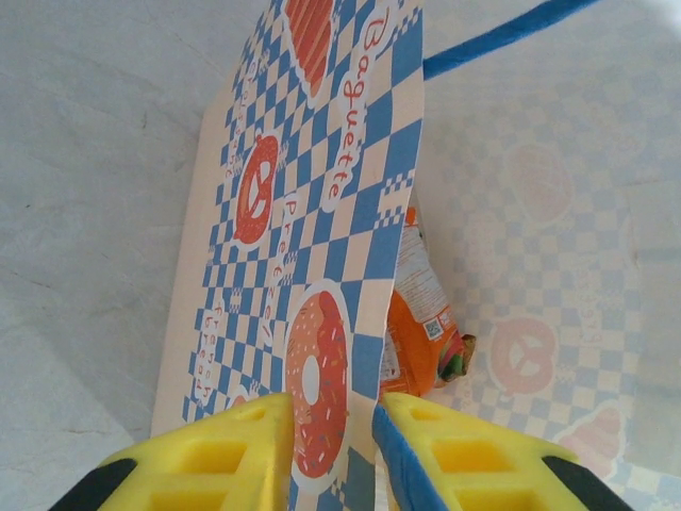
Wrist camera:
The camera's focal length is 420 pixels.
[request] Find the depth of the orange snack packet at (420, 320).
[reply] 280 mm
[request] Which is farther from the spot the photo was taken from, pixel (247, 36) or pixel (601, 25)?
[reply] pixel (247, 36)
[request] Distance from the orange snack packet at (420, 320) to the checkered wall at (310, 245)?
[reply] 164 mm
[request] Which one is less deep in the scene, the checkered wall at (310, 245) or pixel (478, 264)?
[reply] the checkered wall at (310, 245)
